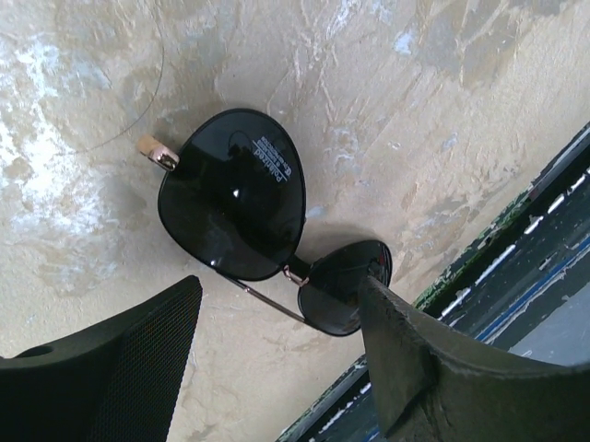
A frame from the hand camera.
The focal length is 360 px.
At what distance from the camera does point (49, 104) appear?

That's 10.7 centimeters.

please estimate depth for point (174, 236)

Point (174, 236) sits about 12.5 centimeters away.

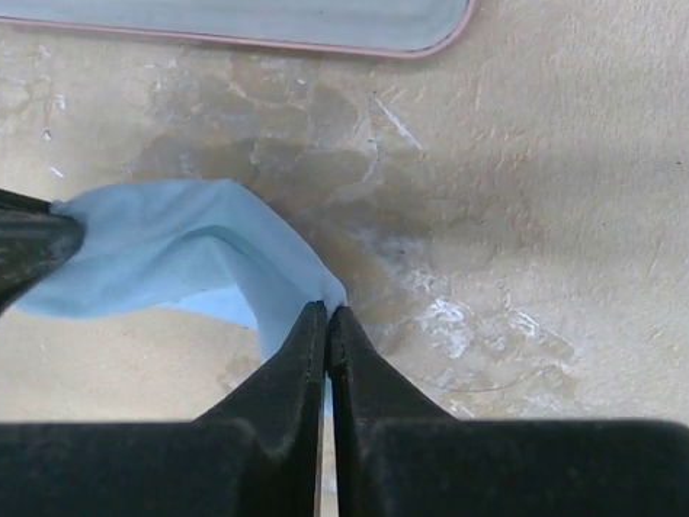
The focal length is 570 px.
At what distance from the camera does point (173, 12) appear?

That's 16.3 centimeters.

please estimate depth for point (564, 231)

Point (564, 231) sits about 16.4 centimeters away.

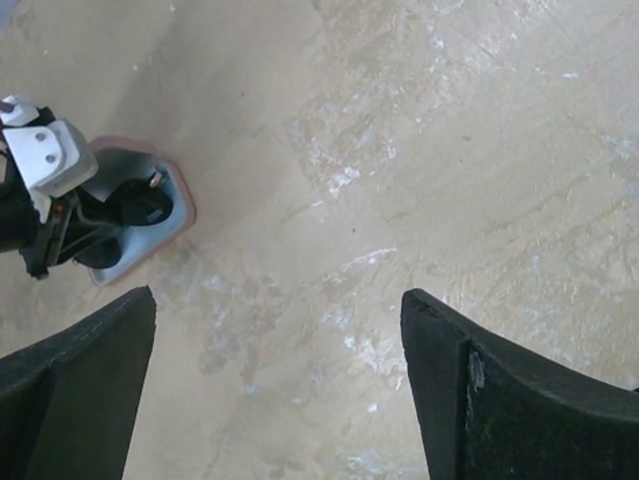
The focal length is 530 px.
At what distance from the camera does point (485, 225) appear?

That's 36.4 centimeters.

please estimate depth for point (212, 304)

Point (212, 304) sits about 49.0 centimeters away.

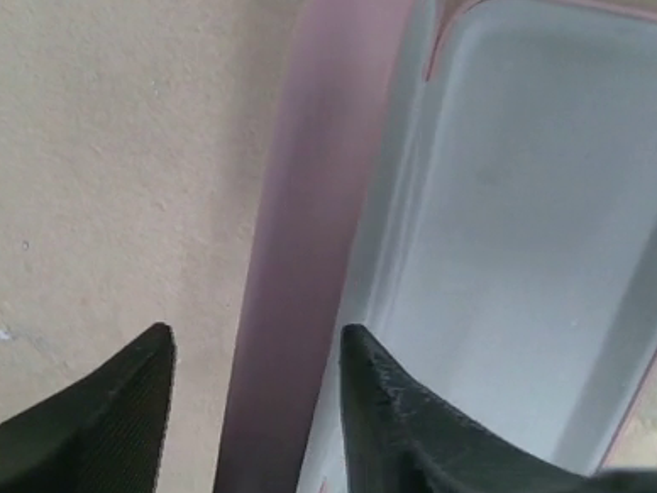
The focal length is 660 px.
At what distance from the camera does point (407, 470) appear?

That's 7.8 centimeters.

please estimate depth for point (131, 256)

Point (131, 256) sits about 19.7 centimeters away.

